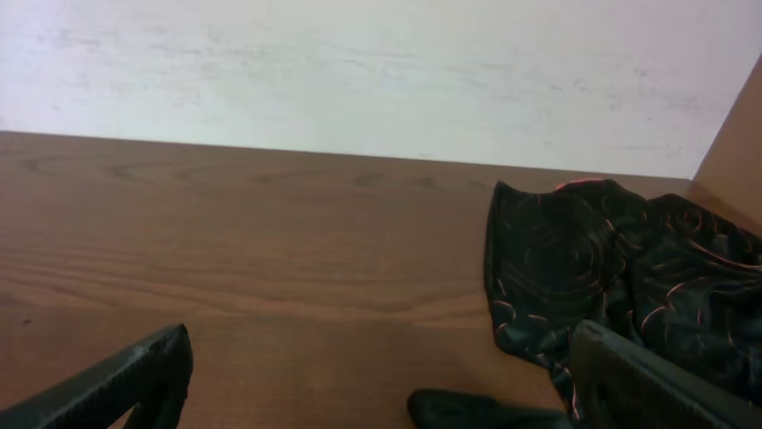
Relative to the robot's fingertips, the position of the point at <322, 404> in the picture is lower.
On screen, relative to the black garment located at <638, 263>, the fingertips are lower.
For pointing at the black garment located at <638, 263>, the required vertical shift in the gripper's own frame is down.
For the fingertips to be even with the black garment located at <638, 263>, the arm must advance 24.5 cm.
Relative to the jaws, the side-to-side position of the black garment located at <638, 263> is 25.0 cm right.
